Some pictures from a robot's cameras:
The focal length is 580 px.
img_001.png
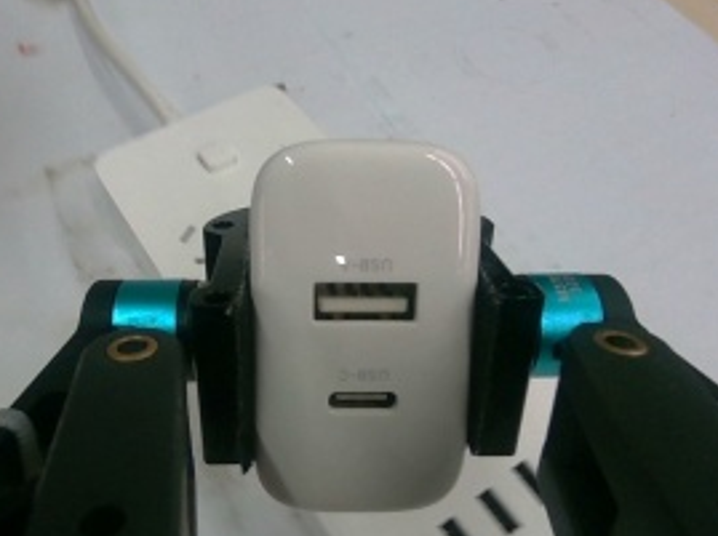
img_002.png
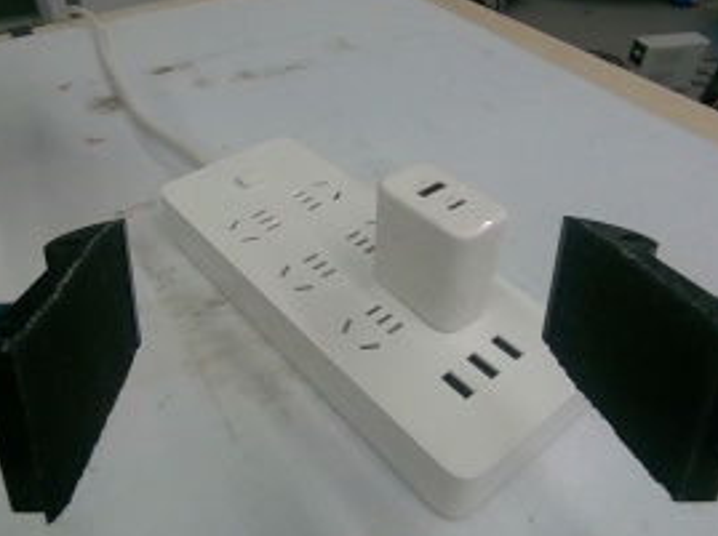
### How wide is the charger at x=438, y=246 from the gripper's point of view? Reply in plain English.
4.7 centimetres

